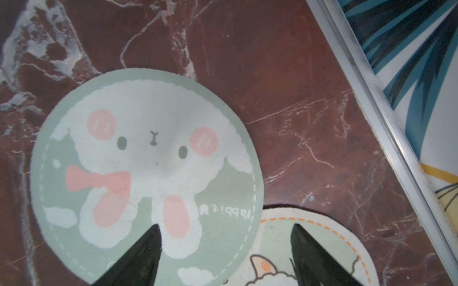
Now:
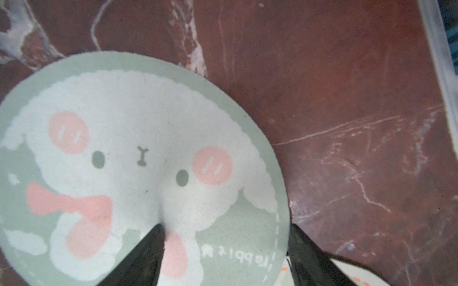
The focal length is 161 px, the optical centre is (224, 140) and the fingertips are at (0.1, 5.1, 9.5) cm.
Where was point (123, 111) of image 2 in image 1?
[141, 107]
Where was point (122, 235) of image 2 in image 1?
[138, 203]
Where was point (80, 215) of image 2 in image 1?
[105, 189]
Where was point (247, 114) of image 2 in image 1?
[225, 103]
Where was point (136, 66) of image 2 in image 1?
[150, 77]
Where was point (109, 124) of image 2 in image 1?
[131, 116]
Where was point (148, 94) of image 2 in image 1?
[158, 95]
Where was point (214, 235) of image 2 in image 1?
[208, 195]
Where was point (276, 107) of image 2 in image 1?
[244, 98]
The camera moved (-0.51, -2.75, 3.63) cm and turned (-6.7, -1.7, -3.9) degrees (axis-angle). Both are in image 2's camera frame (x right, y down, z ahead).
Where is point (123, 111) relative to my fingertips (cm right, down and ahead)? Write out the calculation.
In image 1: (141, 107)
Lens distortion: small
Without the rotation = (141, 107) rotated by (6.7, 1.7, 3.9) degrees = (147, 82)
Disparity in y = 82 - 111 = -29 px
Pixels from centre = 82 - 140 = -58 px
Depth = (focal length · move down - pixels from centre · move ahead) / disparity = (161 · (-2.75) - (-58) · 3.63) / (-29) = (-442.75 - (-210.54)) / (-29) = -232.21 / (-29) = 8.0 cm
Right of the camera = (x - centre x) · depth / focal length = (123 - 224) · 8.0 / 161 = -5.0 cm
Down from the camera = (y - centre y) · depth / focal length = (111 - 140) · 8.0 / 161 = -1.4 cm
From the fingertips = (right, down, depth) - fingertips = (-5.0, -1.4, 8.0) - (0.1, 5.1, 9.5) = (-5.1, -6.5, -1.5) cm
Between the fingers? no
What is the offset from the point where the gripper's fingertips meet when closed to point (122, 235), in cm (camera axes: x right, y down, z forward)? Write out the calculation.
In image 1: (138, 203)
Lens distortion: small
Without the rotation = (138, 203) rotated by (6.7, 1.7, 3.9) degrees = (144, 176)
Disparity in y = 176 - 235 = -59 px
Pixels from centre = 176 - 140 = 36 px
Depth = (focal length · move down - pixels from centre · move ahead) / disparity = (161 · (-2.75) - 36 · 3.63) / (-59) = (-442.75 - 130.68) / (-59) = -573.43 / (-59) = 9.7 cm
Right of the camera ≈ -6.2 cm
Down from the camera ≈ 5.4 cm
From the fingertips = (right, down, depth) - fingertips = (-6.2, 5.4, 9.7) - (0.1, 5.1, 9.5) = (-6.3, 0.3, 0.2) cm
Between the fingers? no
